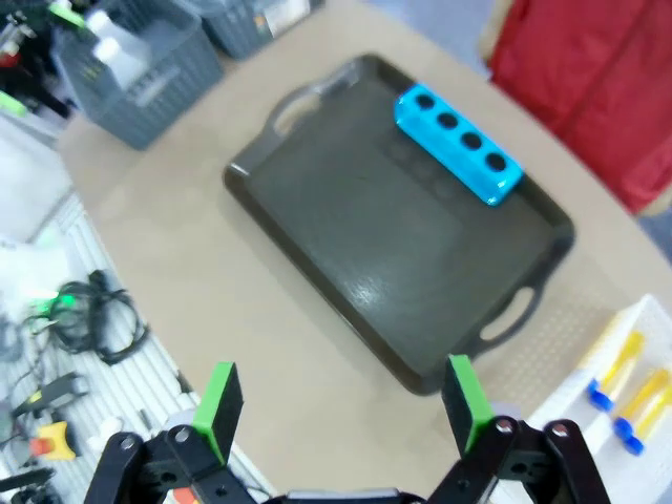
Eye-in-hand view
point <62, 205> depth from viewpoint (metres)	1.642
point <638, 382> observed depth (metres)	0.368
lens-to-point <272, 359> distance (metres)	0.458
